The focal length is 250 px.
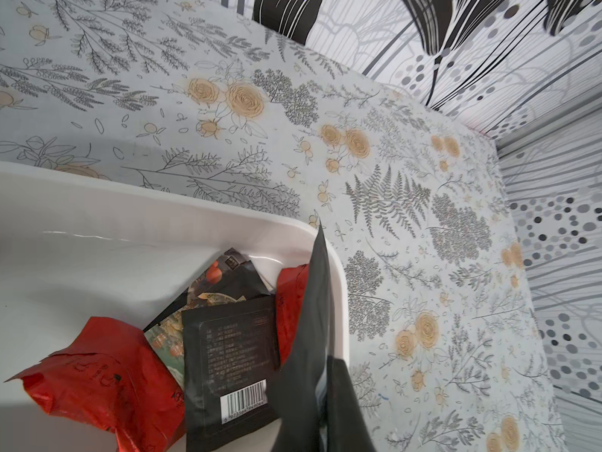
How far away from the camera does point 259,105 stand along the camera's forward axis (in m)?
0.285

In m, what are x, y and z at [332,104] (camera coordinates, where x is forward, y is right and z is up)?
(0.333, 0.043, 0.150)

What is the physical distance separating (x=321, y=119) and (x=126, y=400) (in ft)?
0.984

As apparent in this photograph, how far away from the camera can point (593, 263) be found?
0.400 metres

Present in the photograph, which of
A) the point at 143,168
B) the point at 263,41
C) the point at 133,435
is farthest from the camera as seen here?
the point at 263,41

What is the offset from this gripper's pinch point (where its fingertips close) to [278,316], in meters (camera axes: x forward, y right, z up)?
(0.123, -0.025, -0.021)

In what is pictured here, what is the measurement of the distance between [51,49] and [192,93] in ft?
0.330

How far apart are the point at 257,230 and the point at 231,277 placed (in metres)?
0.048

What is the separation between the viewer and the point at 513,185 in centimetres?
51.8

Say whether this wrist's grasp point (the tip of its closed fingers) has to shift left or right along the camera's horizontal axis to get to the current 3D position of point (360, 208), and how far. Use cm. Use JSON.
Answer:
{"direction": "right", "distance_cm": 6.7}

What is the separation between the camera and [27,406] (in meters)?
0.160

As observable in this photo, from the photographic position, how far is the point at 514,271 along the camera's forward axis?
16.39 inches

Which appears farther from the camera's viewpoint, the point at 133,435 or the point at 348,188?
the point at 348,188

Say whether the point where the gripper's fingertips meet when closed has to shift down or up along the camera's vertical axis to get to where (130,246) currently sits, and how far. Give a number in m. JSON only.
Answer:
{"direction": "up", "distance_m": 0.037}

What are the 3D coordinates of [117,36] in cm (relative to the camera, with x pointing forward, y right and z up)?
(24.1, -16.3, 15.9)

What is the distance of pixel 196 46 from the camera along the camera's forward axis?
0.271 m

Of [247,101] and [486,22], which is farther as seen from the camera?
[486,22]

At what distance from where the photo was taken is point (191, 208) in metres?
0.168

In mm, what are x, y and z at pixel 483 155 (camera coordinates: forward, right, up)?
(472, 357, 129)

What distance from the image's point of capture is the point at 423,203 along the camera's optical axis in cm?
36.0

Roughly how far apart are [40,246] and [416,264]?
0.354 meters

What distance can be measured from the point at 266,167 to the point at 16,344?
0.691 feet

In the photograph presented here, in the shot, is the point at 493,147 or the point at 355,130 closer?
the point at 355,130

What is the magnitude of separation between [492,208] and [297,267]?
41.6cm

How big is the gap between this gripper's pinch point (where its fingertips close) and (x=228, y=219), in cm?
11.6

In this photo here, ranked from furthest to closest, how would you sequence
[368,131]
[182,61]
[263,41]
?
1. [368,131]
2. [263,41]
3. [182,61]

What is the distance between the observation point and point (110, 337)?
6.40 inches
